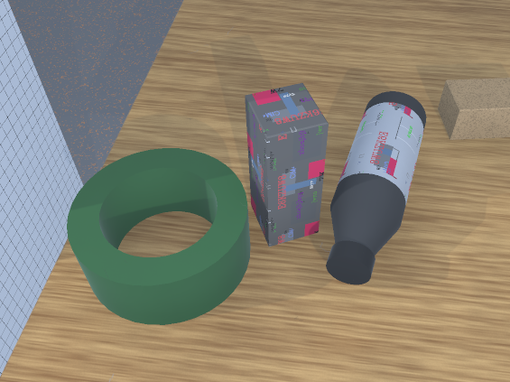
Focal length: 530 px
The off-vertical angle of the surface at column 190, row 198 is 0 degrees.
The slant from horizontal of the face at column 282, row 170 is 90 degrees.
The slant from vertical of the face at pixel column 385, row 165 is 78 degrees.
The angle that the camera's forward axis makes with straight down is 42 degrees.
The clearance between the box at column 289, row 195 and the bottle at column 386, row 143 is 0.3 in.
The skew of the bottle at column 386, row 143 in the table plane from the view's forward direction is 23 degrees.
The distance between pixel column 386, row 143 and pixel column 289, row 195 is 3.5 in.
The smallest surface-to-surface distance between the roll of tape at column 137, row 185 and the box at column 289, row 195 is 0.4 in.
